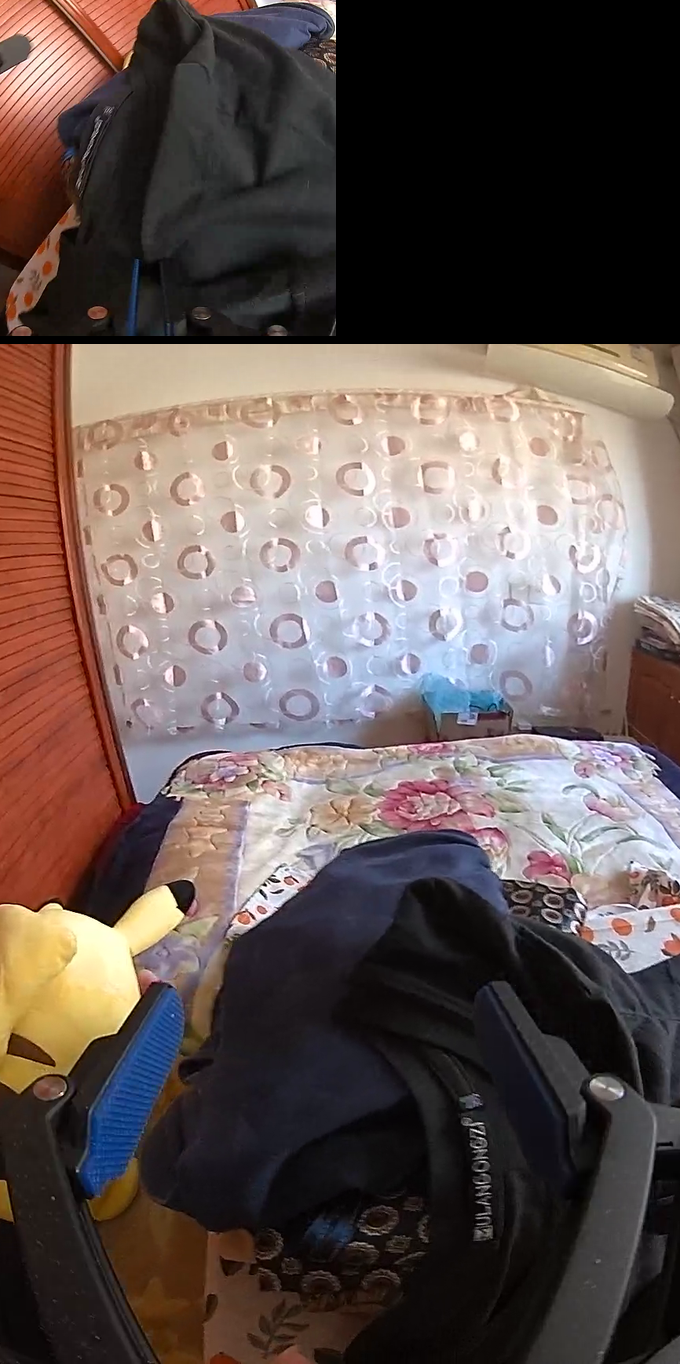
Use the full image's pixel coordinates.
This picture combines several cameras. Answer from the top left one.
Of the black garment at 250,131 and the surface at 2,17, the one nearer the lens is the black garment at 250,131.
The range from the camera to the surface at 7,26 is 45cm.
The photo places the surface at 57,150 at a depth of 64cm.
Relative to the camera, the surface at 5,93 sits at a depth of 50cm.
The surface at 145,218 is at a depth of 10cm.
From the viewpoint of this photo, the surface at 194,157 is 11cm away.
